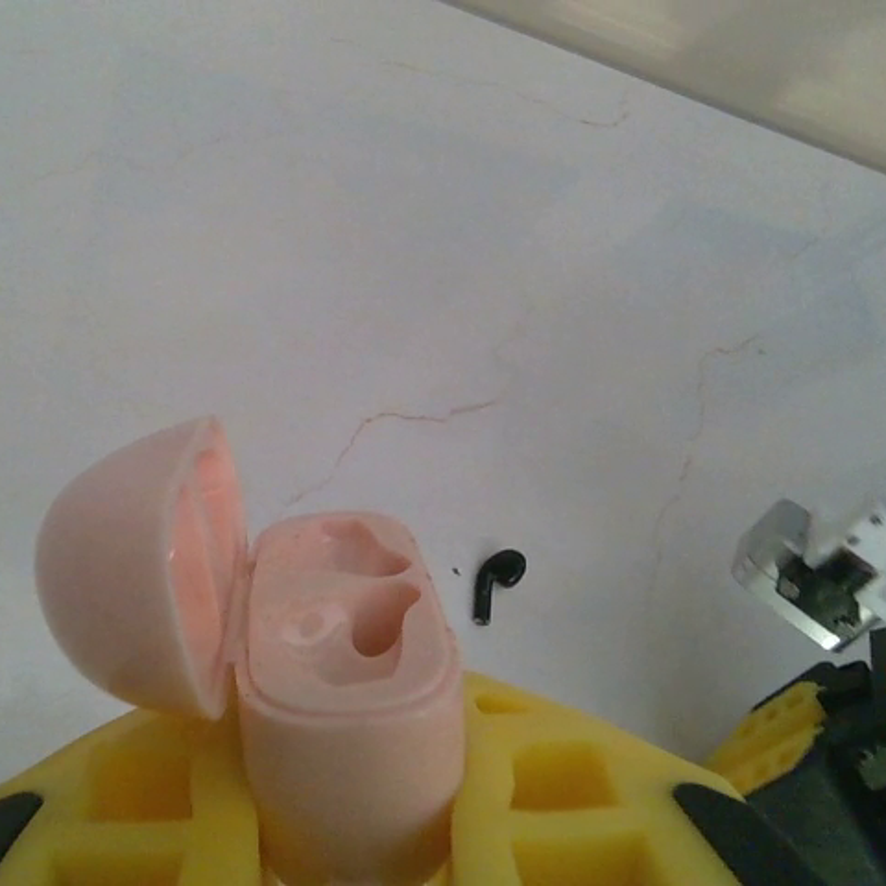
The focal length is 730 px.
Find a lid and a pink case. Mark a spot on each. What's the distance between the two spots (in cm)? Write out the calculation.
Lid: pixel (143, 543), depth ≈ 6.5 cm
Pink case: pixel (327, 622), depth ≈ 7.3 cm
Difference in the image plane ≈ 1.9 cm
Depth difference = 7.3 - 6.5 = 0.8 cm
Straight-line distance = sqrt(difference in the image plane^2 + depth difference^2) = sqrt(1.9^2 + 0.8^2) = 2.1 cm
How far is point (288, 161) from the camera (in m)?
0.338
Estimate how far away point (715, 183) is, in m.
0.516
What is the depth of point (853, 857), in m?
0.226
